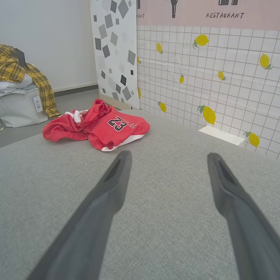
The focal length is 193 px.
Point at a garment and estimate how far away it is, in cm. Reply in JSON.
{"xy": [96, 124], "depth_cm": 43.5}
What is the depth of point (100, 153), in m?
0.396
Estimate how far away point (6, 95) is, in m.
1.160
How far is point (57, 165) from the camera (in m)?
0.367
